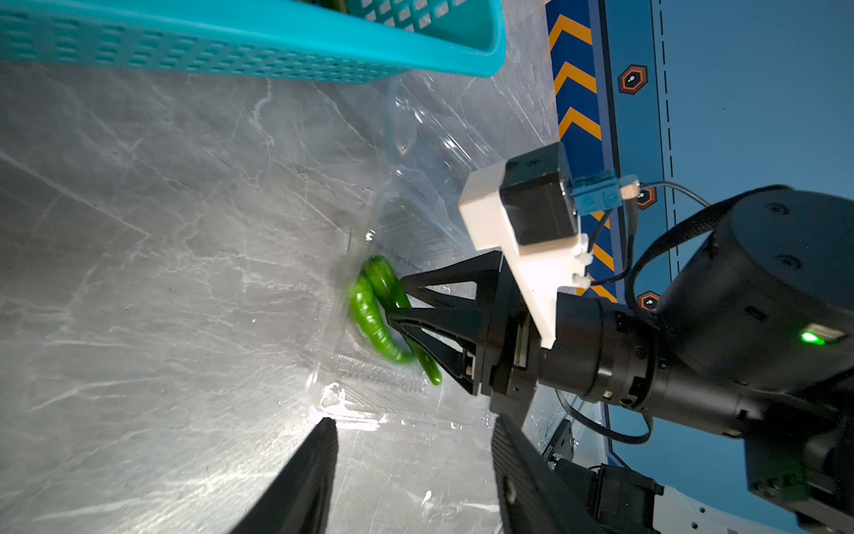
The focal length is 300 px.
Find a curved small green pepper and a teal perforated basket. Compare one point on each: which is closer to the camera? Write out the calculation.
Curved small green pepper: at (363, 305), depth ≈ 21.9 cm
Teal perforated basket: at (289, 39), depth ≈ 9.1 cm
Compare the depths: 9.1 < 21.9
Closer to the camera: teal perforated basket
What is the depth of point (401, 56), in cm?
12.5
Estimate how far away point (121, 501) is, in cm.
13.6
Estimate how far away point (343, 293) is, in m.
0.22
